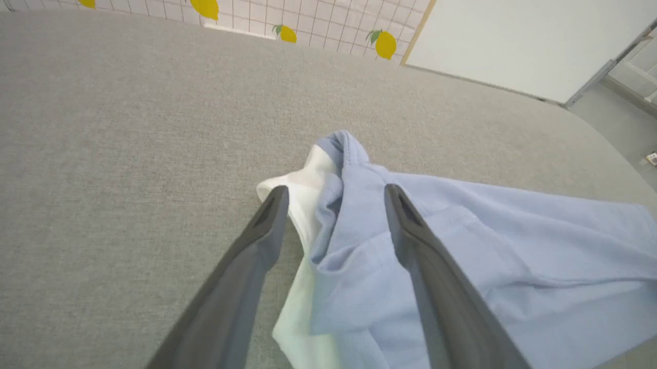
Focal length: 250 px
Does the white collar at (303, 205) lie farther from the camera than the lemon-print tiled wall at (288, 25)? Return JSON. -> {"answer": false}
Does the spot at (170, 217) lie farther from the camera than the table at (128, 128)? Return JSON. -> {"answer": false}
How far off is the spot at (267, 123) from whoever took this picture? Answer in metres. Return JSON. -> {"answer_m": 0.238}
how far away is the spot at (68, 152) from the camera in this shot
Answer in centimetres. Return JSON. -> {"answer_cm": 17.5}
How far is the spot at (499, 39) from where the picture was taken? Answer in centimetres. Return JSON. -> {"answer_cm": 105.2}
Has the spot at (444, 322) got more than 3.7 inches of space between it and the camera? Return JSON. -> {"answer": false}
